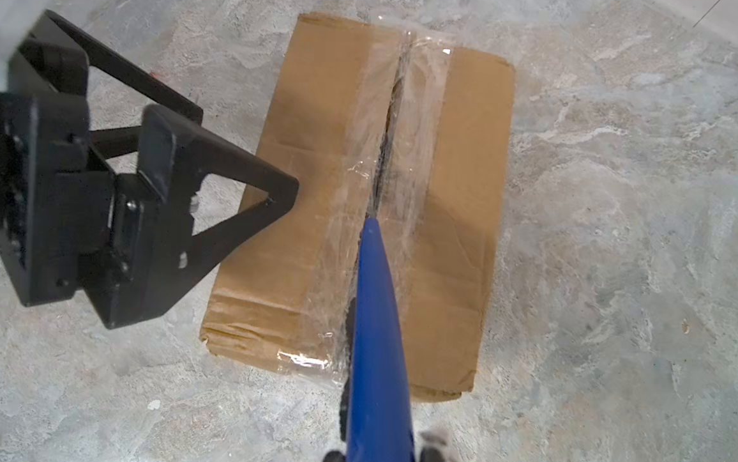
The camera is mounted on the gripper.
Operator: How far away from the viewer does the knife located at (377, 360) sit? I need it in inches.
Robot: 3.7
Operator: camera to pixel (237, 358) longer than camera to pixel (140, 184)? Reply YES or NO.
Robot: YES
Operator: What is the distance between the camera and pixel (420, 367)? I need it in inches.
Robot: 7.7
